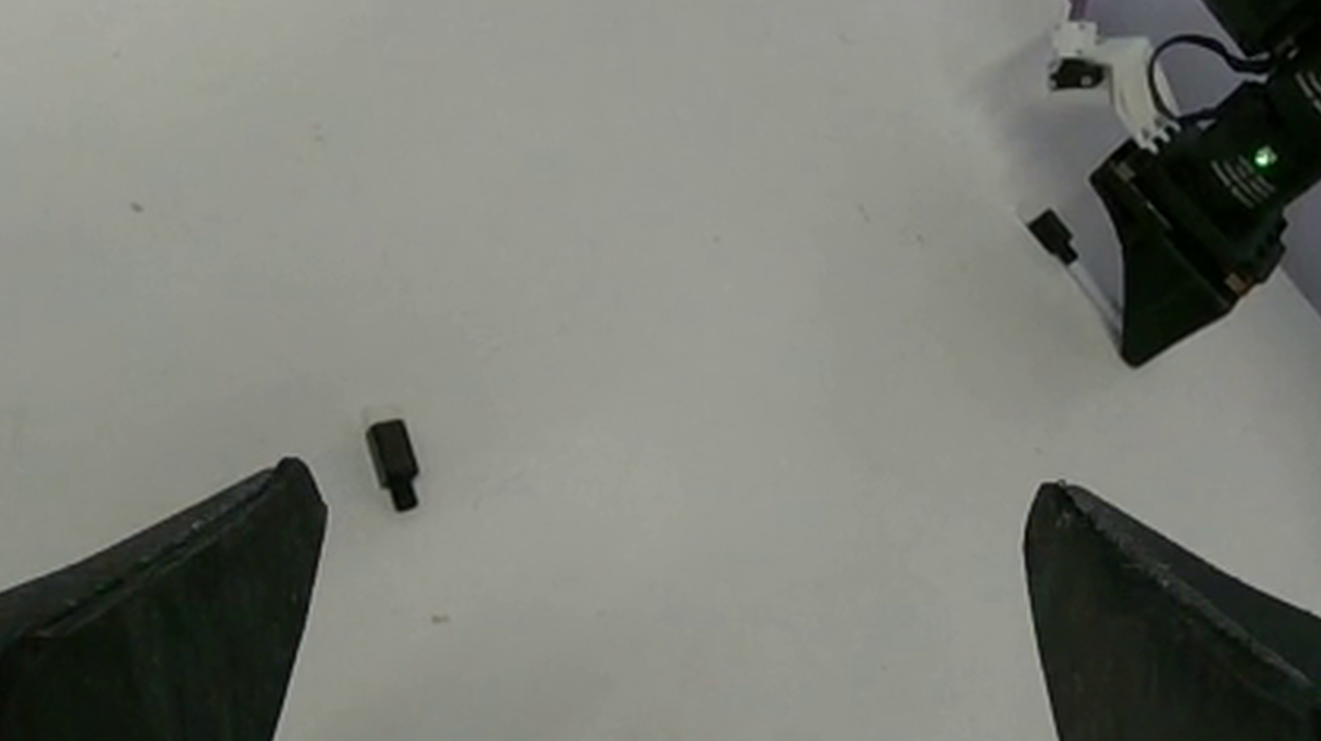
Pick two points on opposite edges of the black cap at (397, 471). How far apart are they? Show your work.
Physical span ≈ 3.5 cm
Edges: (384, 419), (406, 508)
Apparent span = √((406 - 384)² + (508 - 419)²) = 92 px
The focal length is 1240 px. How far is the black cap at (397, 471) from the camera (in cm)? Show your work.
Depth = focal length · physical span / apparent span = 1240 · 3.5 / 92 = 47.2 cm
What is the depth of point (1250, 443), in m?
0.729
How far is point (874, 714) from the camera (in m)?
0.529
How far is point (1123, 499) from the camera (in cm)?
65.7
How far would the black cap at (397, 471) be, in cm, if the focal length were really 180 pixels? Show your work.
Depth = focal length · physical span / apparent span = 180 · 3.5 / 92 = 6.8 cm
